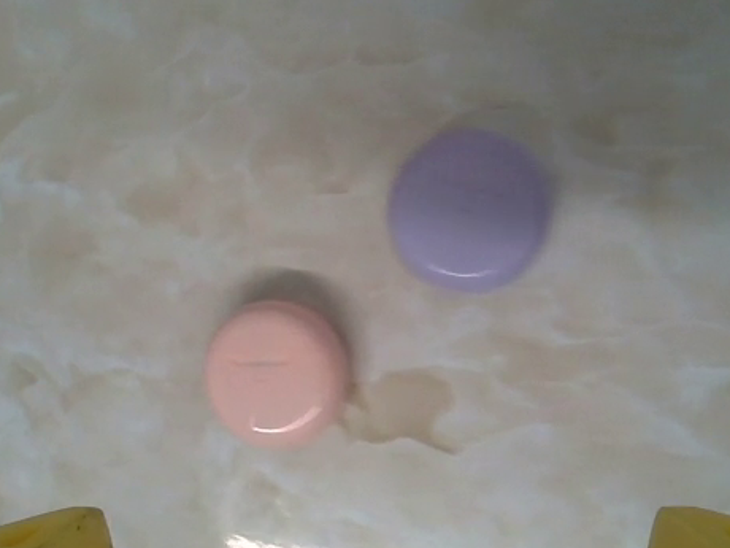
distance camera the pink case located at (278, 372)
A. 1471mm
B. 754mm
C. 198mm
D. 386mm
C.
does the purple case located at (470, 212) sit further than 300mm away from the lens
A. Yes
B. No
B.
Report the depth value at the spot at pixel (180, 80).
A. 389mm
B. 665mm
C. 227mm
C.
How much deeper does the table located at (43, 137) sit in the image than the spot at pixel (289, 445)?
A. 66mm
B. 38mm
B.
what is distance of the spot at pixel (449, 258) to the camera
A. 120mm
B. 186mm
B.
Check if the spot at pixel (29, 410) is closer to camera than the spot at pixel (567, 250).
A. Yes
B. No
B.
